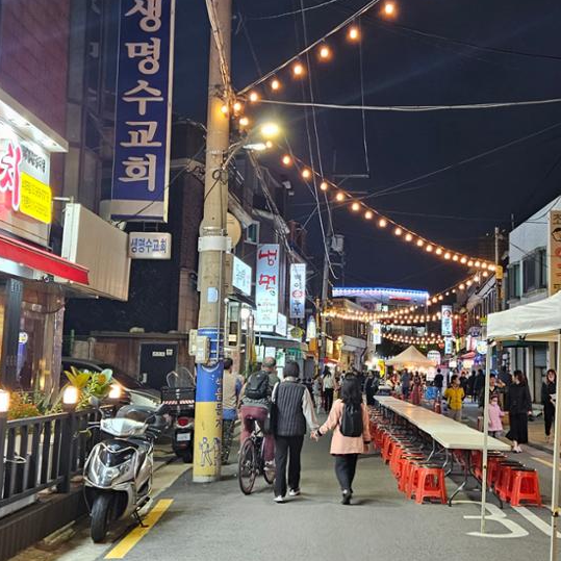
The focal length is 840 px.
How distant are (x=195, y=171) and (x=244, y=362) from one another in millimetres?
7330

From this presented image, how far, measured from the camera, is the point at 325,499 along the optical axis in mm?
12005

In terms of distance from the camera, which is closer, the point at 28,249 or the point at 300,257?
the point at 28,249

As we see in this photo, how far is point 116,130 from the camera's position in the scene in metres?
17.7

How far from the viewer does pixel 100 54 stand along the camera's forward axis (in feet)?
79.5

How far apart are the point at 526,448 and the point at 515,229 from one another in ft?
83.5

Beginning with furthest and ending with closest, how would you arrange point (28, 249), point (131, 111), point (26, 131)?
point (131, 111) > point (26, 131) > point (28, 249)

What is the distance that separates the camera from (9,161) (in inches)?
509

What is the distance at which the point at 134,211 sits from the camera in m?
18.0

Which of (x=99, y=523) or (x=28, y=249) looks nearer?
(x=99, y=523)

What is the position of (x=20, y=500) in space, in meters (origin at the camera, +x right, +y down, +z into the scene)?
(-2.54, 2.16, 8.53)

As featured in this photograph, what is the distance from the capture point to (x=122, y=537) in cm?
938

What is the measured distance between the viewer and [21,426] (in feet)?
28.2

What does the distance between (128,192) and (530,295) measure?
2634cm

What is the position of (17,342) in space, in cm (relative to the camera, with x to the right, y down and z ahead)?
(-401, 95, 1322)

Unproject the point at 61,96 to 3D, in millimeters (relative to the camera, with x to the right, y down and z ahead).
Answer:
(-4651, -3952, 18250)

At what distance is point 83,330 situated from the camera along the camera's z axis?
29649 mm

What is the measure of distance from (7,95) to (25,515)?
20.8 ft

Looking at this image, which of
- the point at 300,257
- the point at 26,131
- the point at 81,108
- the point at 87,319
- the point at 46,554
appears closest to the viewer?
the point at 46,554

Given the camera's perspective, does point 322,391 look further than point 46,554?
Yes

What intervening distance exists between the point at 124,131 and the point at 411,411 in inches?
345

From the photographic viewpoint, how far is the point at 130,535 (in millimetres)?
9480

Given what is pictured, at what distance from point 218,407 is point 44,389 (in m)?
3.29
